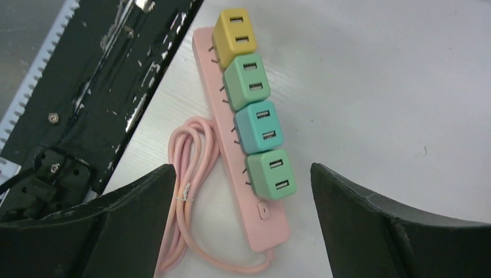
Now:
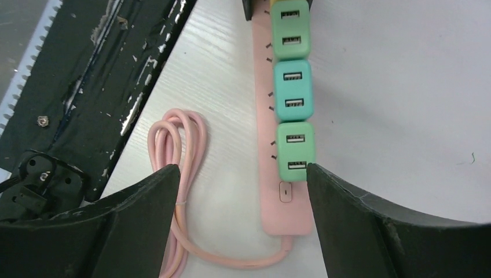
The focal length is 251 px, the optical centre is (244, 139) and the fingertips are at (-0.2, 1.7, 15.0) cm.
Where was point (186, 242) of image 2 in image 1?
[188, 236]
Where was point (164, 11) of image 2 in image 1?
[166, 23]
